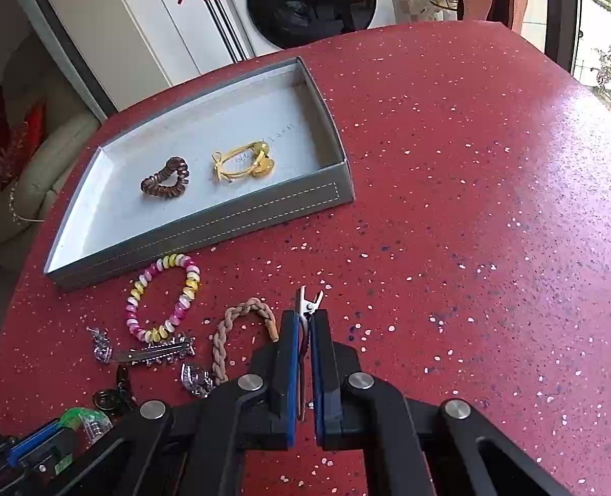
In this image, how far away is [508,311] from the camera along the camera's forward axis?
14.6 centimetres

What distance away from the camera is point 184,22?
978 mm

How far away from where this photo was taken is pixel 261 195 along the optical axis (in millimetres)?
197

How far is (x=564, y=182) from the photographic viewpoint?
17.5 centimetres

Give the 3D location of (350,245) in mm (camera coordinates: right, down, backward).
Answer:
(29, -2, -199)

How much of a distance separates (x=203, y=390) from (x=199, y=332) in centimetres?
4.1

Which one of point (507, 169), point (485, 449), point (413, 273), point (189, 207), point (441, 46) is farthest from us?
point (441, 46)

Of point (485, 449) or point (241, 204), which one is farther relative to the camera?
point (241, 204)

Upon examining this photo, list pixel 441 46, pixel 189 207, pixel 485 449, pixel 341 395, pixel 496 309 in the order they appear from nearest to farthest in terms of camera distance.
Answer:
1. pixel 485 449
2. pixel 341 395
3. pixel 496 309
4. pixel 189 207
5. pixel 441 46

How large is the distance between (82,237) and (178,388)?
22.8cm

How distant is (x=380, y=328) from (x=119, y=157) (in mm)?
393

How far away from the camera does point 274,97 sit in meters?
0.331

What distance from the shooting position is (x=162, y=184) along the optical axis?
28.9 cm

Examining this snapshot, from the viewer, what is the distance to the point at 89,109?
3.222 ft

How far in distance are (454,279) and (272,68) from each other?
0.982ft

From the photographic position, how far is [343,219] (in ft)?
0.695

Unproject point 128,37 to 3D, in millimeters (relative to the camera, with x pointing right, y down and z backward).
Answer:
(-589, -700, -749)

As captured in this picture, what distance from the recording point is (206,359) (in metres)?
0.180

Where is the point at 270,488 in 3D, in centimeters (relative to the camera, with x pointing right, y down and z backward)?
(-1.7, 12.5, -12.8)

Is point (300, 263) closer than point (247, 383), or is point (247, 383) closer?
point (247, 383)

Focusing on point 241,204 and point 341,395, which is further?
point 241,204

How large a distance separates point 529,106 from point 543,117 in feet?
0.070

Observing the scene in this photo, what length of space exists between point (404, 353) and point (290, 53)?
1.457ft
